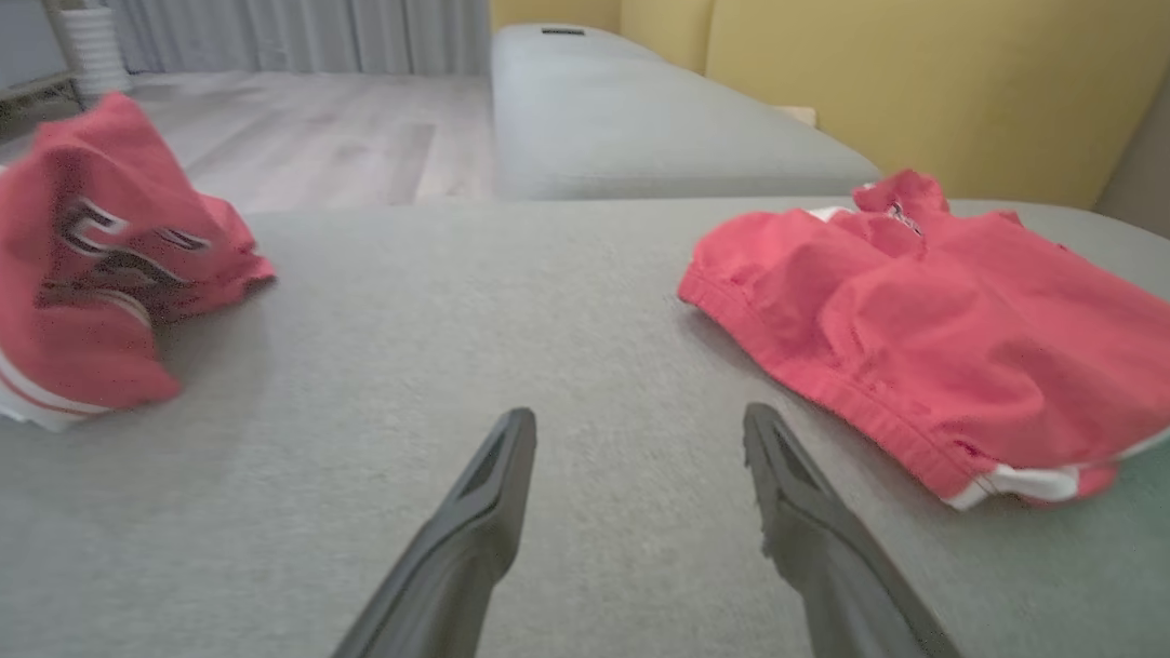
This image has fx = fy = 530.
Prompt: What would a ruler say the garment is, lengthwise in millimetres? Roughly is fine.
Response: 246

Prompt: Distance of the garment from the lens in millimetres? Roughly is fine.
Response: 242

